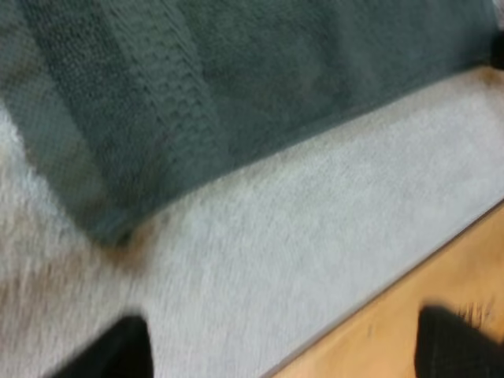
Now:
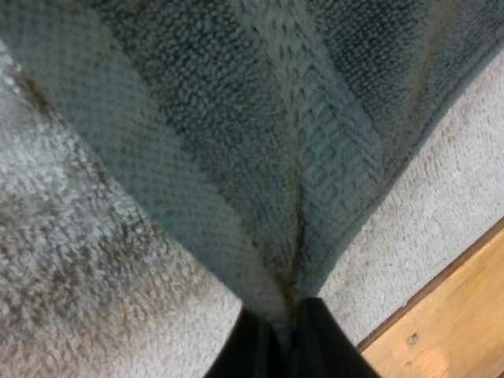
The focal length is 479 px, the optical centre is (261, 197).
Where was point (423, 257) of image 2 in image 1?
[293, 329]
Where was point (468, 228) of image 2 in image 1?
[331, 310]
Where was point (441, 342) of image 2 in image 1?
out of view
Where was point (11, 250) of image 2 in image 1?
out of view
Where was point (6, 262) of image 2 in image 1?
out of view
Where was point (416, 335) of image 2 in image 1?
out of view
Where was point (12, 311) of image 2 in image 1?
out of view
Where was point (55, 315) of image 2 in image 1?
out of view
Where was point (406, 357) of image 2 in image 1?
out of view
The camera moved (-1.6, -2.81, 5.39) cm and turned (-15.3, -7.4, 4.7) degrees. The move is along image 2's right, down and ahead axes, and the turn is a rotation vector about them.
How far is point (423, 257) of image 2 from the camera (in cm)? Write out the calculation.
In image 1: (293, 329)
Lens distortion: small
Without the rotation = (293, 329) rotated by (15.3, 7.4, -4.7) degrees = (359, 193)
Shift in x = 359 - 423 = -64 px
Pixels from centre = 359 - 261 = 98 px
Depth = (focal length × move right - pixels from centre × move ahead) / shift = (479 × (-1.6) - 98 × 5.39) / (-64) = (-766.4 - 528.22) / (-64) = -1294.62 / (-64) = 20.2 cm
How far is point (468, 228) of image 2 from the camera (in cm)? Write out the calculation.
In image 1: (331, 310)
Lens distortion: small
Without the rotation = (331, 310) rotated by (15.3, 7.4, -4.7) degrees = (397, 173)
Shift in x = 397 - 468 = -71 px
Pixels from centre = 397 - 261 = 136 px
Depth = (focal length × move right - pixels from centre × move ahead) / shift = (479 × (-1.6) - 136 × 5.39) / (-71) = (-766.4 - 733.04) / (-71) = -1499.44 / (-71) = 21.1 cm
